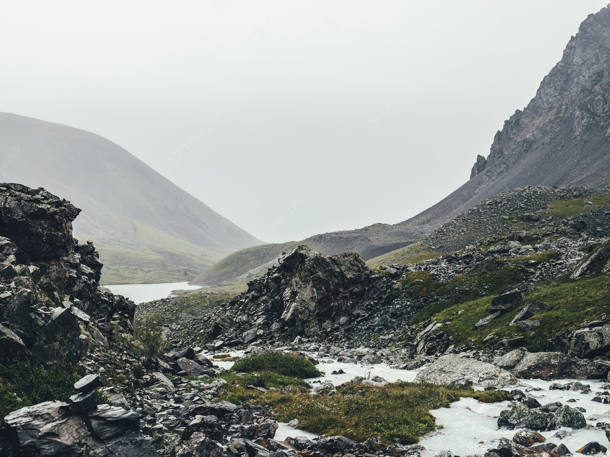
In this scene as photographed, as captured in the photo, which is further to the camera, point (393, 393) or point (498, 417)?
point (393, 393)

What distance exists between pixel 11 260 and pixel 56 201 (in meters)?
8.90

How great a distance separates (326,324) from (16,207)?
36.2 meters

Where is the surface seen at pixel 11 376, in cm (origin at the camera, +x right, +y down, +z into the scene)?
(-1194, 605, 1551)

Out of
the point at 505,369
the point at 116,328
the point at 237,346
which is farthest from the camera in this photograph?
the point at 237,346

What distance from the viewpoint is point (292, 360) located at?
32.2 m

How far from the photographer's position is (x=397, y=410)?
61.2ft

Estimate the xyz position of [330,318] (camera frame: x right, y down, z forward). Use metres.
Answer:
(3.66, 12.60, 51.39)

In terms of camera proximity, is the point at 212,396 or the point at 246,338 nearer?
the point at 212,396

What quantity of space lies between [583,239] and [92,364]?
77501 mm

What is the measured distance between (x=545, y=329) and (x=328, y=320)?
27.7 metres

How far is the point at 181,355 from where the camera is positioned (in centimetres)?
3439

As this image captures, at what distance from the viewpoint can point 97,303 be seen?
3378 cm

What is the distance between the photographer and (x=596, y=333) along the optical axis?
2469cm

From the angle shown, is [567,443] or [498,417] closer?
[567,443]

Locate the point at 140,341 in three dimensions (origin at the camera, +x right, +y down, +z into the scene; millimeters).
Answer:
(-12043, 8278, 27495)

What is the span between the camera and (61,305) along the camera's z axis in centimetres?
2324

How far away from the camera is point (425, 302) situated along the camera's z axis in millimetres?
48814

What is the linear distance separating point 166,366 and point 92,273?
12.0 meters

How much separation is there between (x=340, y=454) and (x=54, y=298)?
65.5 feet

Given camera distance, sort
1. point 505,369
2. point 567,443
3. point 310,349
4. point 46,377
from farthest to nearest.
point 310,349 > point 505,369 > point 46,377 > point 567,443

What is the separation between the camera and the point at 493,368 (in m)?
25.4

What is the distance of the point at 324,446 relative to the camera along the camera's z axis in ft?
48.5
